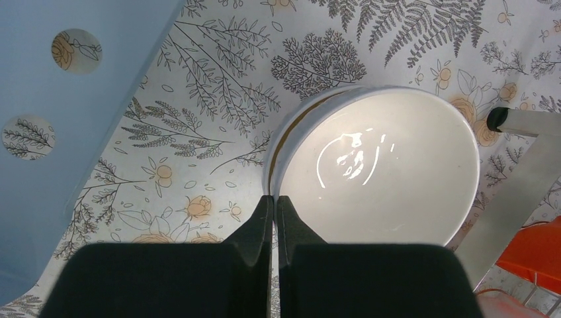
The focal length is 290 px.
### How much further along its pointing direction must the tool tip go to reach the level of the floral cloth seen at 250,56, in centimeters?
10.8 cm

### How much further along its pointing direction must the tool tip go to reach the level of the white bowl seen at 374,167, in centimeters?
3.5 cm

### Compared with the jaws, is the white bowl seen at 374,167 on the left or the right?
right

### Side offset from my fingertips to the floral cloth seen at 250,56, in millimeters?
left by 21 mm

